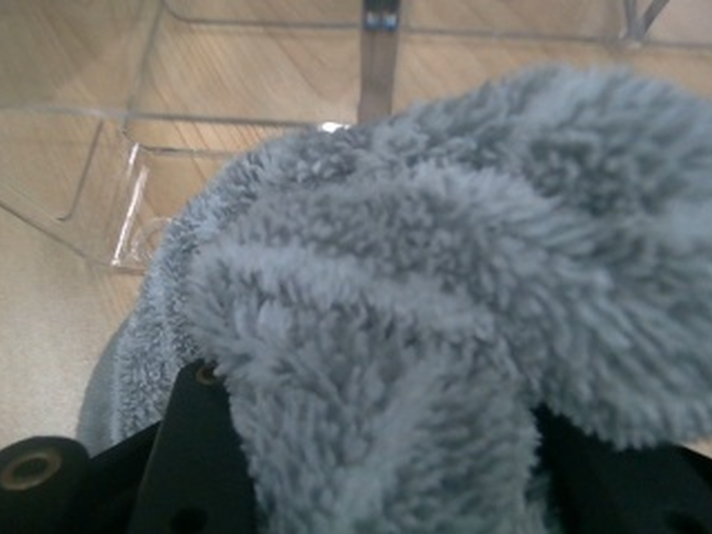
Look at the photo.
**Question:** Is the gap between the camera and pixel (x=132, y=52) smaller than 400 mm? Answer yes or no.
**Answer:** yes

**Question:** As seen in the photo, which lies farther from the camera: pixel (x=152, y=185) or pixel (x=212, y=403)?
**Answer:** pixel (x=152, y=185)

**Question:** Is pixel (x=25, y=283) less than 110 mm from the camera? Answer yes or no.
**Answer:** no

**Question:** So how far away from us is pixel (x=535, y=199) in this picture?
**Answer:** ~68 mm

